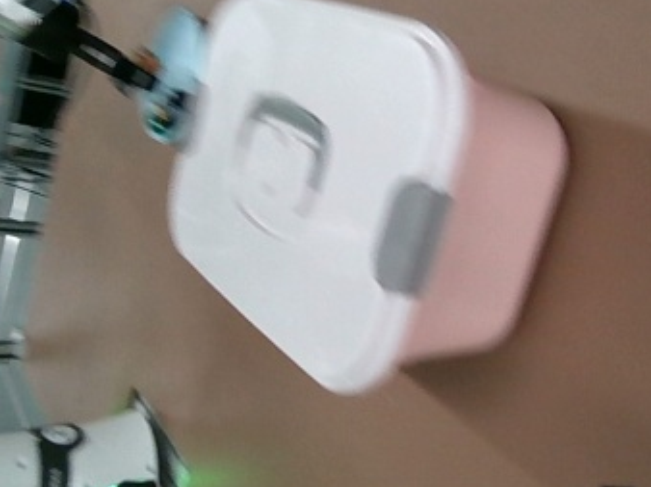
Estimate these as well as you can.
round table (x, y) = round table not visible
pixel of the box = x=341, y=179
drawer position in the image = not visible
